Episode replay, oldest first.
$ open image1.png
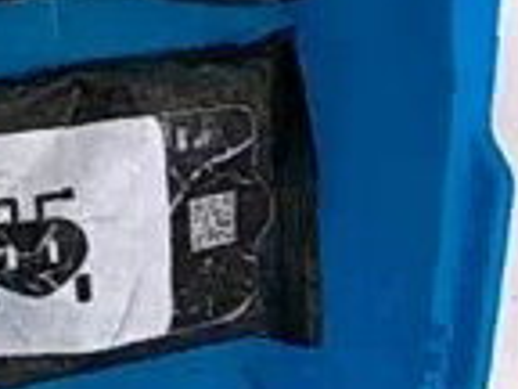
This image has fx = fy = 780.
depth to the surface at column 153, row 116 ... 19.3 cm
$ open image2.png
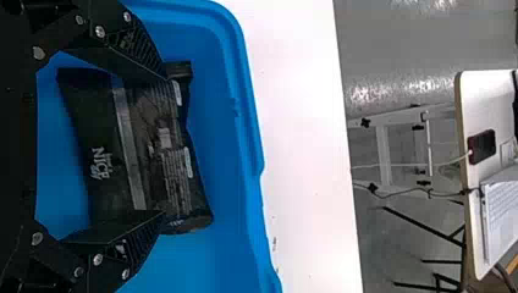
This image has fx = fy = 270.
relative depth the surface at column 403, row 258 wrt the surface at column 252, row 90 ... 164.3 cm
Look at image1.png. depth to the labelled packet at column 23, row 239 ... 18.1 cm
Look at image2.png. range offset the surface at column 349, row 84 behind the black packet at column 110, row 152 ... 135.4 cm
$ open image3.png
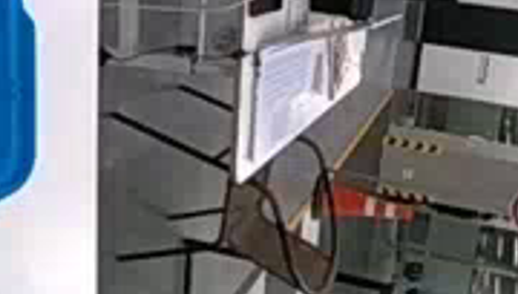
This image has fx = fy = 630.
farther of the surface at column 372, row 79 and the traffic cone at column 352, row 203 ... the surface at column 372, row 79
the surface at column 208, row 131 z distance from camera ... 286.0 cm
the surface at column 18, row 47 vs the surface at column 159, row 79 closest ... the surface at column 18, row 47
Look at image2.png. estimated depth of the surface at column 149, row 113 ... 18.9 cm
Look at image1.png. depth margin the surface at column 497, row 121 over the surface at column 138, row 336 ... 8.6 cm
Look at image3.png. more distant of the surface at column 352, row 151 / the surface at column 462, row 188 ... the surface at column 462, row 188
